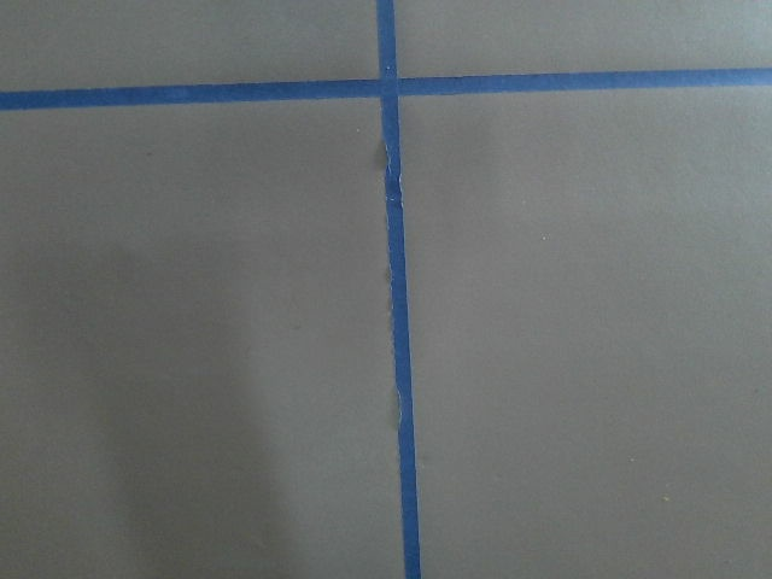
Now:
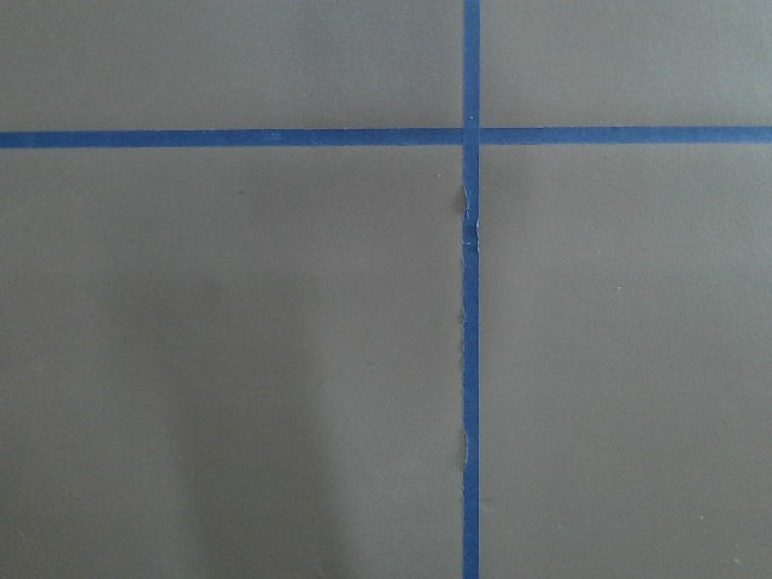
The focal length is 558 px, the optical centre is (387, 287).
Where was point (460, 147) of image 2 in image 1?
[378, 99]
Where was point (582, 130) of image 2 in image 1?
[501, 79]
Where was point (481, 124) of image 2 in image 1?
[399, 75]
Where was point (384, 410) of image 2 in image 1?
[314, 375]
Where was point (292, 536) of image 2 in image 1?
[227, 508]
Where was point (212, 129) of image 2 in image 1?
[112, 87]
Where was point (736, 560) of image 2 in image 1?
[666, 498]
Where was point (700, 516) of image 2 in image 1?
[631, 459]
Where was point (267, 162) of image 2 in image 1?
[174, 120]
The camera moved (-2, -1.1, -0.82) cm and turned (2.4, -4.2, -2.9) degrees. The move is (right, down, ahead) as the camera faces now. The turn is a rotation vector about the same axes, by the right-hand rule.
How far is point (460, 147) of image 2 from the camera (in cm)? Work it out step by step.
In image 1: (378, 99)
Lens distortion: small
Corrected for the turn = (378, 99) rotated by (-2.4, 4.2, 2.9) degrees = (428, 125)
Disparity in x = 428 - 460 = -32 px
Pixels from centre = 428 - 387 = 41 px
Depth = (focal length * move right - pixels from centre * move ahead) / disparity = (558 * (-2) - 41 * (-0.82)) / (-32) = (-1116 - (-33.62)) / (-32) = -1082.38 / (-32) = 33.8 cm
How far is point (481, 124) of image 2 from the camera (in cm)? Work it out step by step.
In image 1: (399, 75)
Lens distortion: small
Corrected for the turn = (399, 75) rotated by (-2.4, 4.2, 2.9) degrees = (450, 102)
Disparity in x = 450 - 481 = -31 px
Pixels from centre = 450 - 387 = 63 px
Depth = (focal length * move right - pixels from centre * move ahead) / disparity = (558 * (-2) - 63 * (-0.82)) / (-31) = (-1116 - (-51.66)) / (-31) = -1064.34 / (-31) = 34.3 cm
